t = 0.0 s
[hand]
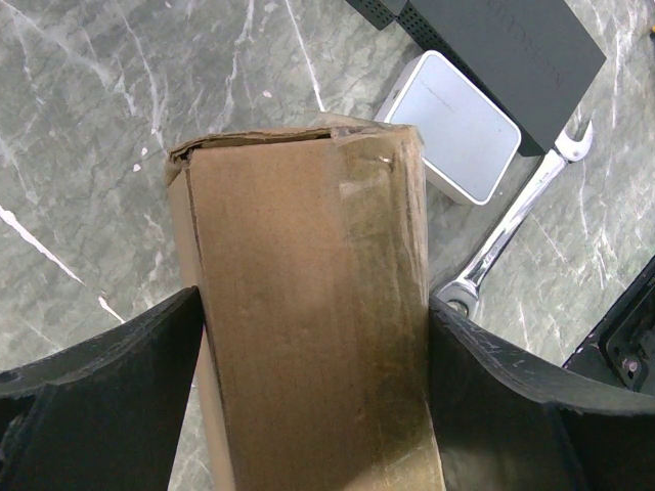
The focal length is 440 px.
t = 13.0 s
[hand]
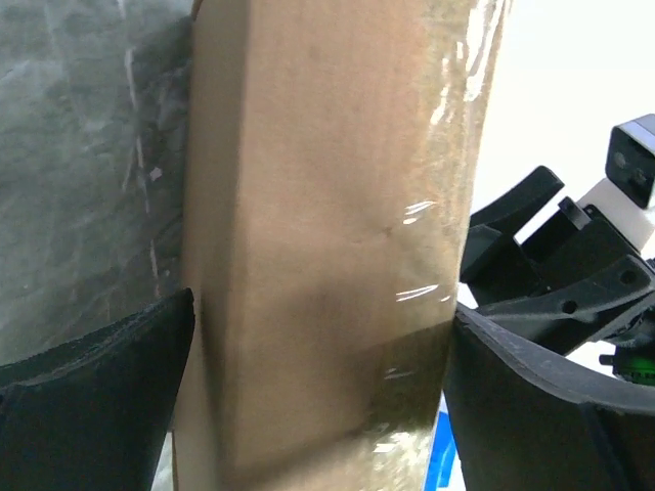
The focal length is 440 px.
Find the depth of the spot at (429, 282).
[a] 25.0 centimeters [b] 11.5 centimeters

b

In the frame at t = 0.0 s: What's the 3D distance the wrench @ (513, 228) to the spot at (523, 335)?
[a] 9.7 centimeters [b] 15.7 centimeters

a

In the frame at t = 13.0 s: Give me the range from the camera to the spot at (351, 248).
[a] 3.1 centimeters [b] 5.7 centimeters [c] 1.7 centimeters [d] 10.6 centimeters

d

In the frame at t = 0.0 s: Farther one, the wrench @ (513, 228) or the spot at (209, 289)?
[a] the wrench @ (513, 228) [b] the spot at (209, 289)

a

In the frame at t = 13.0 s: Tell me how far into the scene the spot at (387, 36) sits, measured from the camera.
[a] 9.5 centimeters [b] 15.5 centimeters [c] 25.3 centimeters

a

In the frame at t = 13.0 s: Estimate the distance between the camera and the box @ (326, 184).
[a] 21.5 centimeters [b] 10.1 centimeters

b

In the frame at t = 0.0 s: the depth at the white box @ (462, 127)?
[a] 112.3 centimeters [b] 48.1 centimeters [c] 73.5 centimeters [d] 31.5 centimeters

d

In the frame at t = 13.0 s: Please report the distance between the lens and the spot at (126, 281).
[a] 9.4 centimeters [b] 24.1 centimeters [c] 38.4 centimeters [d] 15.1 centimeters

b

